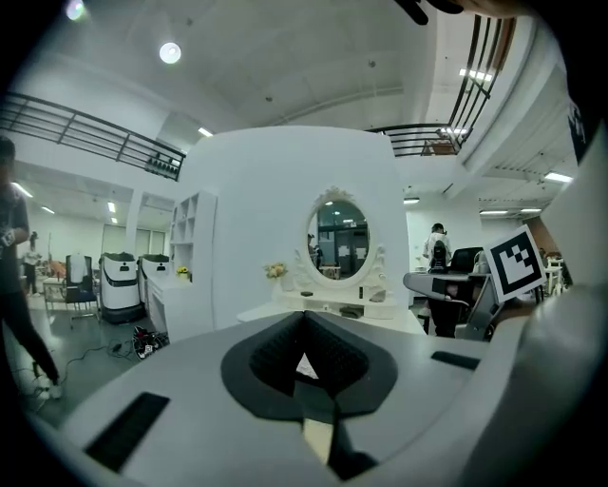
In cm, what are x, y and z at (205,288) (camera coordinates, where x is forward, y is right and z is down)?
(154.6, -123.5, 59.7)

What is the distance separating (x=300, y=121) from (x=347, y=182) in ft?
17.359

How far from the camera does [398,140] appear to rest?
2493mm

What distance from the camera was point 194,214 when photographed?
5.098 ft

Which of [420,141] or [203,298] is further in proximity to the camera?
[420,141]

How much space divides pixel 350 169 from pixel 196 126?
5050 millimetres

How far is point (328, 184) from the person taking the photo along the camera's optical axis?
42.84 inches

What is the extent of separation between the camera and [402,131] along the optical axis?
2.462 metres

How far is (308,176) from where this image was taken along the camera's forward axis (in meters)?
1.167

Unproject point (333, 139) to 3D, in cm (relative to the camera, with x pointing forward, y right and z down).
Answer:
(110.2, 25.8, -89.5)

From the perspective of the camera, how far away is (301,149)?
122.6cm

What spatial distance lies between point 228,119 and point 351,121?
14.590ft

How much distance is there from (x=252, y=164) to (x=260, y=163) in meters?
0.136

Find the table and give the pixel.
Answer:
(328, 310)

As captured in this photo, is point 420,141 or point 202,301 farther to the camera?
point 420,141

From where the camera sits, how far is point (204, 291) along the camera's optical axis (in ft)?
5.026

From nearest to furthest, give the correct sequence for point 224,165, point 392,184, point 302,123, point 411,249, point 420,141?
point 392,184
point 224,165
point 420,141
point 411,249
point 302,123

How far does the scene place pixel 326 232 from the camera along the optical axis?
1089 mm
